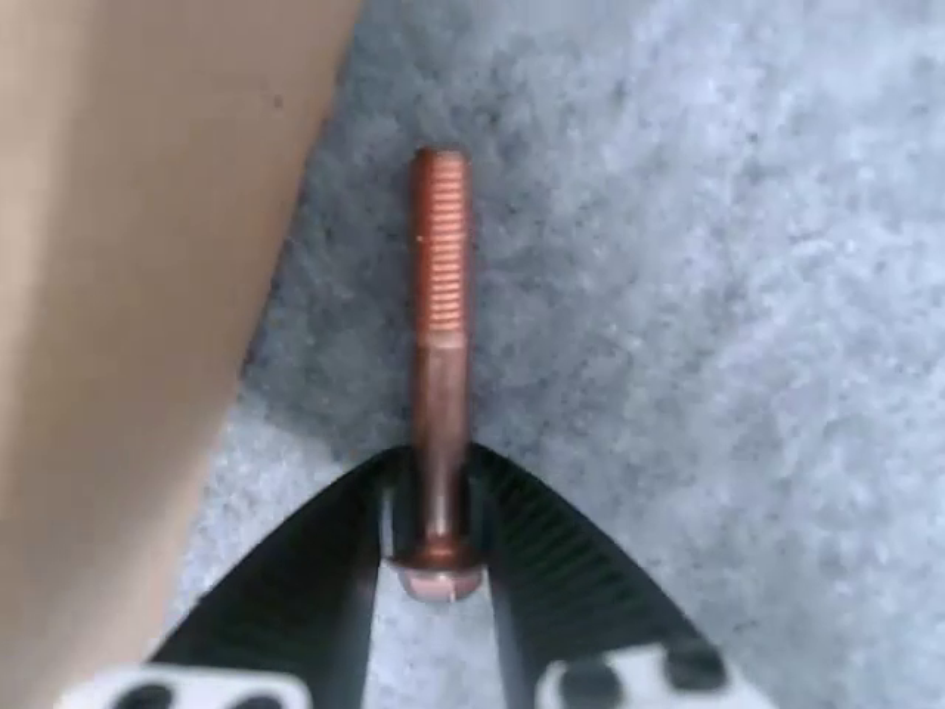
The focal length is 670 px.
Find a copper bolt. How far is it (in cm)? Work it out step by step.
Pixel: (440, 572)
Edges: (427, 149), (441, 598)
Apparent span = √((441 - 427)² + (598 - 149)²) = 449 px
True span ≈ 7.1 cm
Depth = focal length · true span / apparent span = 670 · 7.1 / 449 = 10.6 cm
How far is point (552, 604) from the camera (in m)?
0.09
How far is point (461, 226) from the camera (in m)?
0.10
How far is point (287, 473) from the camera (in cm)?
12.5
